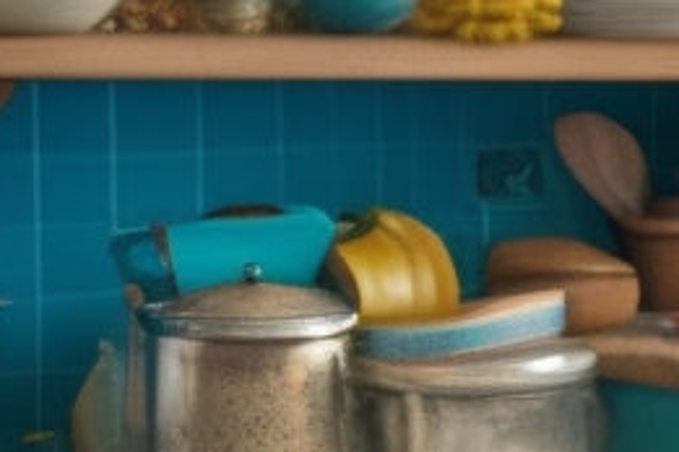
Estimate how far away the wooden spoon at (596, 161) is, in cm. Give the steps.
Edge pixels: (568, 113), (639, 220)
Physical span across the line of sight ~ 22.7 cm
Span in pixels = sqrt((639 - 568)**2 + (220 - 113)**2) = 128 px
Focal length ~ 2470 px
Depth = focal length * physical span / span in pixels = 2470 * 22.7 / 128 = 438.0 cm
